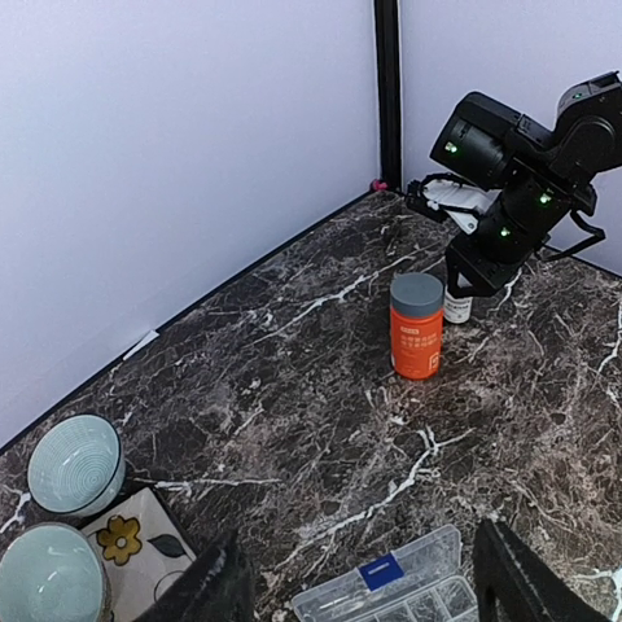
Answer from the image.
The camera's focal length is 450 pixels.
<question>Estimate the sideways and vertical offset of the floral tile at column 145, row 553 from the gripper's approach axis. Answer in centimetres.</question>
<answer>left: 19.1 centimetres; down: 24.4 centimetres</answer>
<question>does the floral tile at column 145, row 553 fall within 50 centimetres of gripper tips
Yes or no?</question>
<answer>yes</answer>
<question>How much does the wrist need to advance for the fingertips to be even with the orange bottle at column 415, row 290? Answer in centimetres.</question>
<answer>33.0 centimetres</answer>
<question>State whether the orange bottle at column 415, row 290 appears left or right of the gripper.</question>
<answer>right</answer>
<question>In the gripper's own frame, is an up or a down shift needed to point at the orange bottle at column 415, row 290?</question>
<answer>down</answer>
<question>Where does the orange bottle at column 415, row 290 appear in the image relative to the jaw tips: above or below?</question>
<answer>above</answer>
